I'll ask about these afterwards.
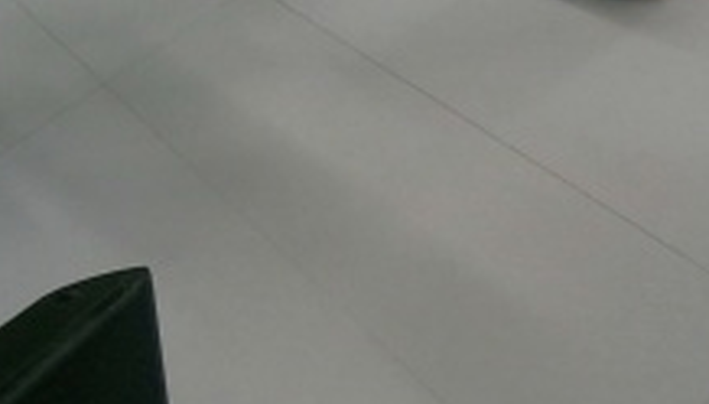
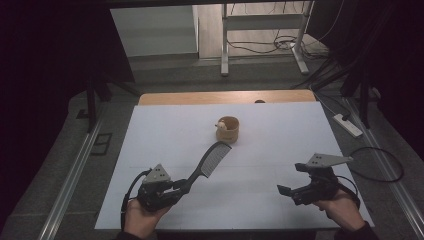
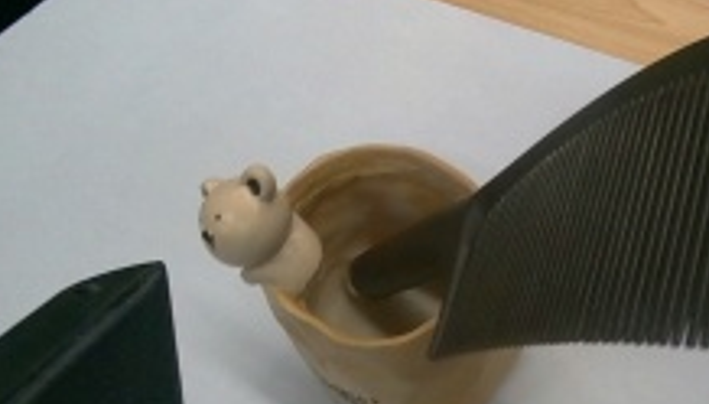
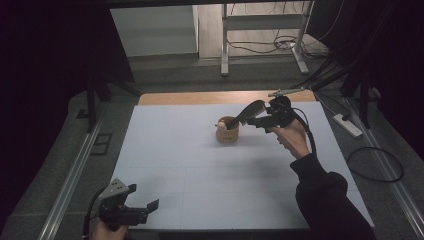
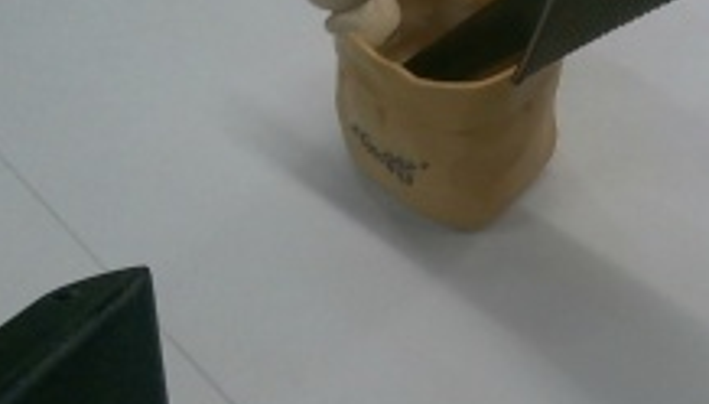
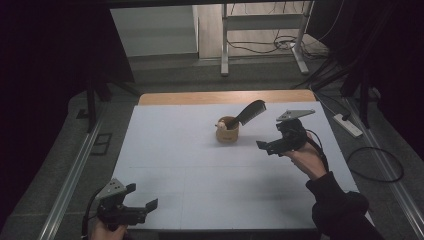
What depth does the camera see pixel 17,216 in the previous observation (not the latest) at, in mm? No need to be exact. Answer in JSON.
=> {"value_mm": 314}
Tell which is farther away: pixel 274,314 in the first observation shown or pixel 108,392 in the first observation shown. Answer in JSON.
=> {"value": "pixel 274,314 in the first observation shown"}
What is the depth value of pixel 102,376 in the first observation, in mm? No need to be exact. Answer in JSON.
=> {"value_mm": 78}
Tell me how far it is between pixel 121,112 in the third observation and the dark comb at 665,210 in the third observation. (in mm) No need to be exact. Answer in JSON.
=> {"value_mm": 370}
